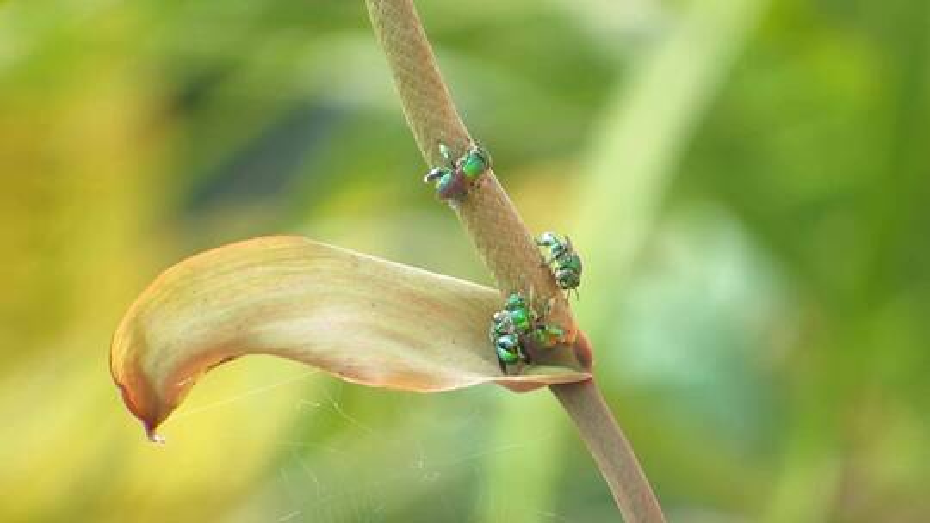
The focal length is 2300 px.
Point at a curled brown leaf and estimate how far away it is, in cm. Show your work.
Position in the image: (314, 326)
Edges: (121, 322), (582, 350)
Span in pixels = √((582 - 121)² + (350 - 322)²) = 462 px
Actual span ≈ 7.8 cm
Distance from the camera = focal length · actual span / span in pixels = 2300 · 7.8 / 462 = 38.8 cm
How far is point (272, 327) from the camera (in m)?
0.386
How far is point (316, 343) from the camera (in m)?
0.385
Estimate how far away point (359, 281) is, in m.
0.393
